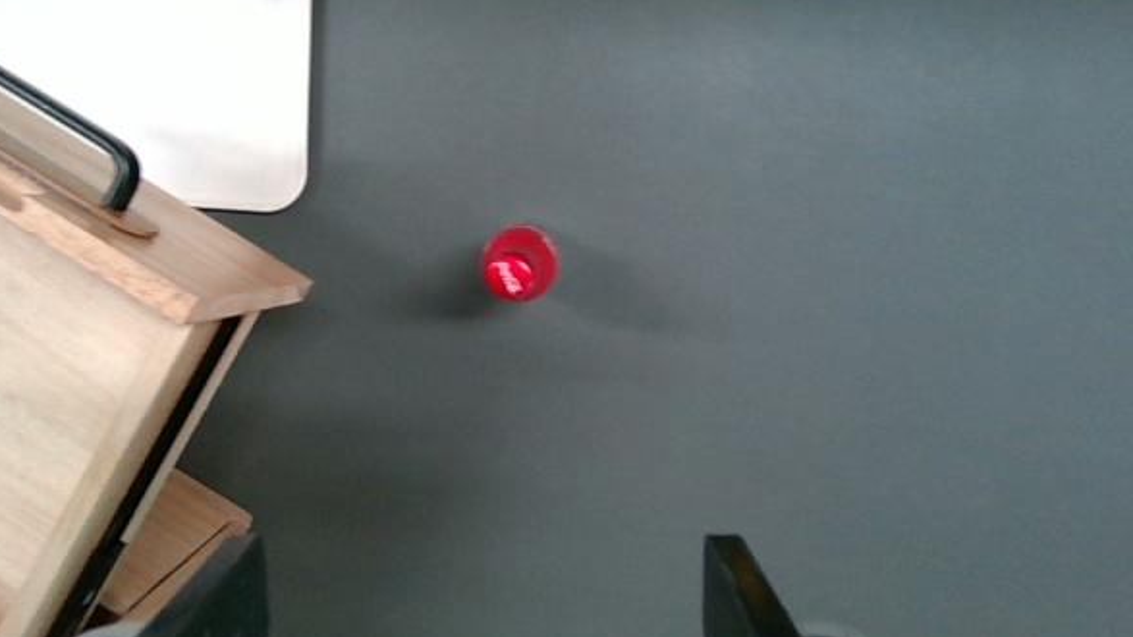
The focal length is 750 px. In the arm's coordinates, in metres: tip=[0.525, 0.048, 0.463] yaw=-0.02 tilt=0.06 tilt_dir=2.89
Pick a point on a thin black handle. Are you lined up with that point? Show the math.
Thin black handle: pixel (122, 188)
Spot straight below the gripper: (547, 291)
Gap right in the picture: about -0.202 m
Gap up in the picture: about 0.084 m
Picture right, in the arm's axes = (cos(yaw), sin(yaw)) = (cos(-0.02), sin(-0.02)) = (1.000, -0.020)
Picture up, in the arm's axes = (-sin(yaw), cos(yaw)) = (0.020, 1.000)
Move = gap right * picture right + gap up * picture up = -0.202 * (1.000, -0.020) + 0.084 * (0.020, 1.000) = (-0.200, 0.088) m
Target = tip + move = (0.525, 0.048) + (-0.200, 0.088) = (0.325, 0.136) m
Distance to move = sqrt((-0.200)^2 + 0.088^2) = 0.219 m
Lined up (within 0.02 m)? 0.219 >= 0.02, so no
